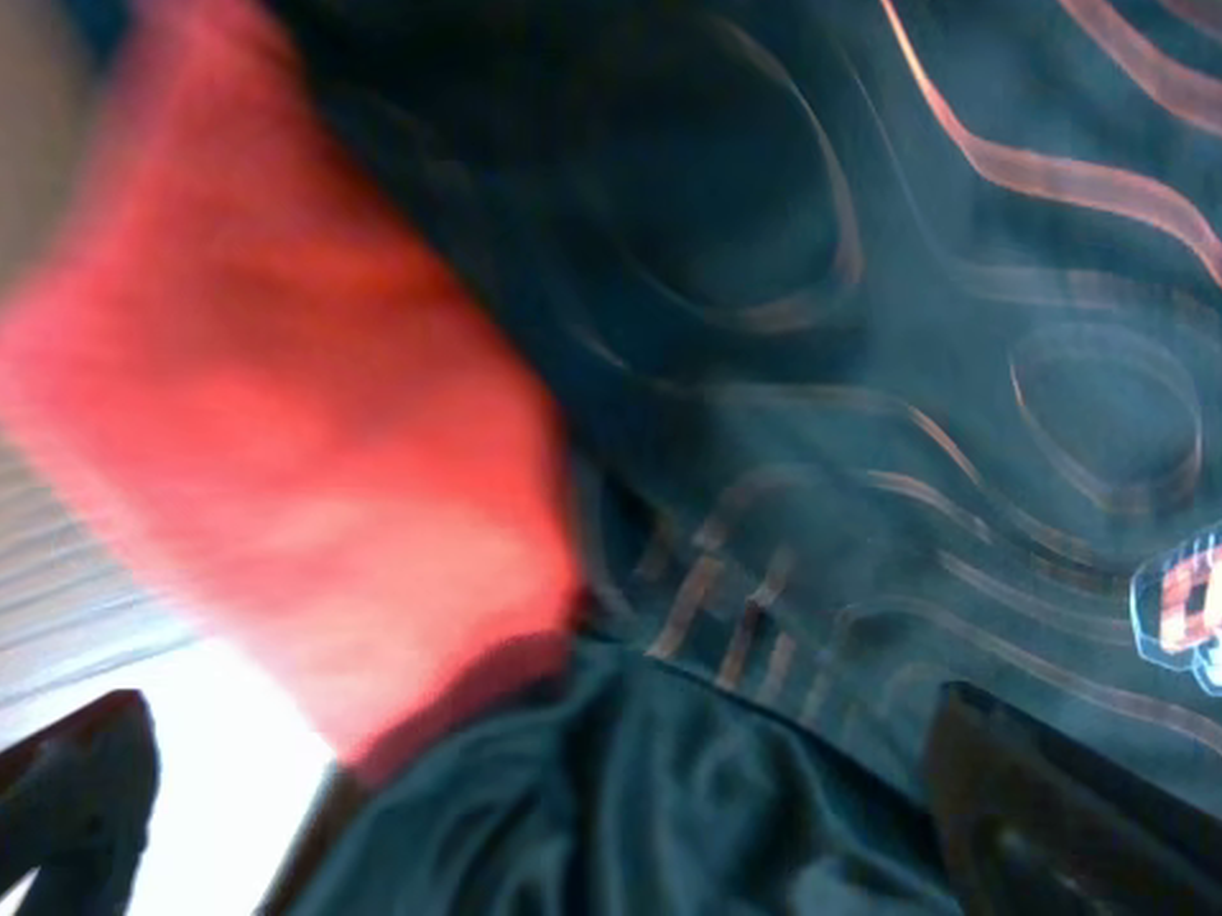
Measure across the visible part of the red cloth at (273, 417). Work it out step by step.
True span ≈ 12.7 cm
Edge pixels: (95, 173), (461, 676)
Span in pixels = √((461 − 95)² + (676 − 173)²) = 622 px
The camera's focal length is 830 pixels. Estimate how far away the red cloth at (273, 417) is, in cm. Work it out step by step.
Distance = focal length × true span ÷ span in pixels = 830 × 12.7 ÷ 622 = 16.9 cm
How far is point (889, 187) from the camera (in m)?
0.186
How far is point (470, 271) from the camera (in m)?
0.169
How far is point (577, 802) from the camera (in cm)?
18.4
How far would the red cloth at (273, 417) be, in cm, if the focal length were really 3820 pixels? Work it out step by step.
Distance = focal length × true span ÷ span in pixels = 3820 × 12.7 ÷ 622 = 78.0 cm
